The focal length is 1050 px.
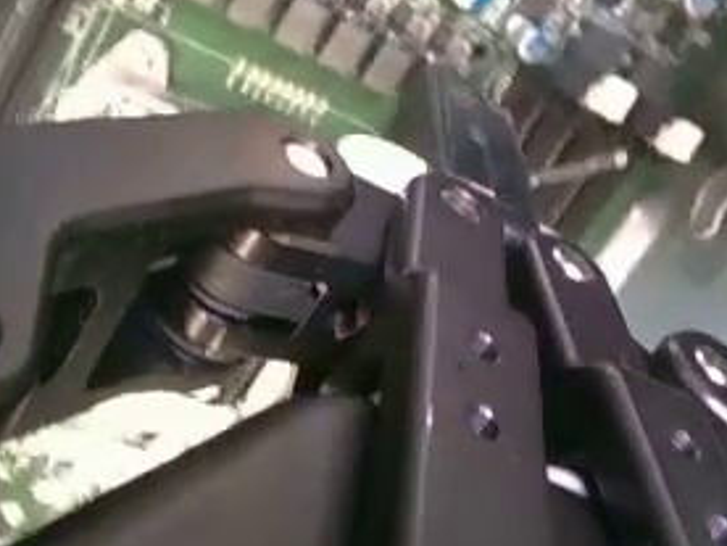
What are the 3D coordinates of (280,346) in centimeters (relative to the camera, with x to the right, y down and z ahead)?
(-0.9, 0.8, 11.2)

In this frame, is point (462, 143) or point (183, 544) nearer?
point (183, 544)

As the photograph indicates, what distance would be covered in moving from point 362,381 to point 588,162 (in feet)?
0.47

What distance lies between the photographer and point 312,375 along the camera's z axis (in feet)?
0.38

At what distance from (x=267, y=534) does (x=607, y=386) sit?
0.127 feet

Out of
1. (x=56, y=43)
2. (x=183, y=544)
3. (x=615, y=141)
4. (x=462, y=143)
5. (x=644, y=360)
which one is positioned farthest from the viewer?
(x=615, y=141)

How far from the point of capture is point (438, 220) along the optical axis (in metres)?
0.11

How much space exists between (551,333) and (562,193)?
5.28 inches

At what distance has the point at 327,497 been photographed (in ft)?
0.26

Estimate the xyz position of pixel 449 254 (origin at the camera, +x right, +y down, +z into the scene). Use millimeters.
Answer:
(9, -2, 106)

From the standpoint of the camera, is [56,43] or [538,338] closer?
[538,338]

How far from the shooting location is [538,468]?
0.08 m

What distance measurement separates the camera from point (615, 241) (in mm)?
251

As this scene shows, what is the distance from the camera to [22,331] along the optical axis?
0.07 meters

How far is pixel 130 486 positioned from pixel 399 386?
0.077ft

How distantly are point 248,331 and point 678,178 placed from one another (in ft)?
0.52

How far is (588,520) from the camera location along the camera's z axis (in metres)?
0.09

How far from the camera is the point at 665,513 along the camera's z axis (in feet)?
0.27

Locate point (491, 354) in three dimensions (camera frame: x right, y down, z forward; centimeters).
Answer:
(1.2, 0.7, 9.4)

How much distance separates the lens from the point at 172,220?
0.09 meters

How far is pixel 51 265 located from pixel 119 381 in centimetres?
2.5

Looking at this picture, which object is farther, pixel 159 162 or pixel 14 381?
pixel 159 162

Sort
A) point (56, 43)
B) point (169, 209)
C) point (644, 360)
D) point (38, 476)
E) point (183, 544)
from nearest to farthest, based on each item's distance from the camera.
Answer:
point (183, 544), point (169, 209), point (644, 360), point (56, 43), point (38, 476)
